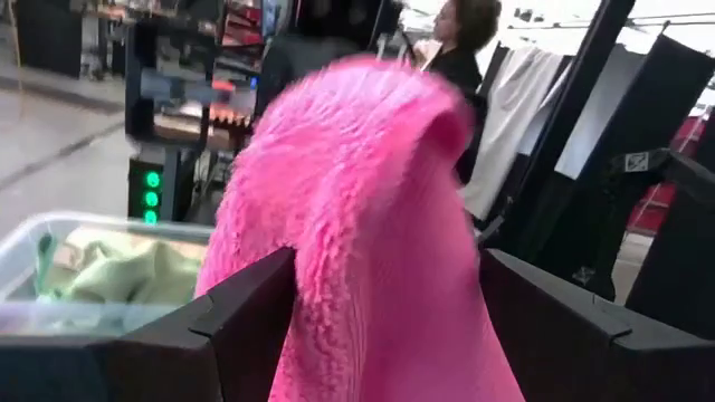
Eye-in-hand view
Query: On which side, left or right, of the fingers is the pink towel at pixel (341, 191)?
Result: Left.
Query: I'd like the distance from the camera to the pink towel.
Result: About 9.0 cm.
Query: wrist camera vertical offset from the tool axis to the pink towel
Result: Up by 2.7 cm.
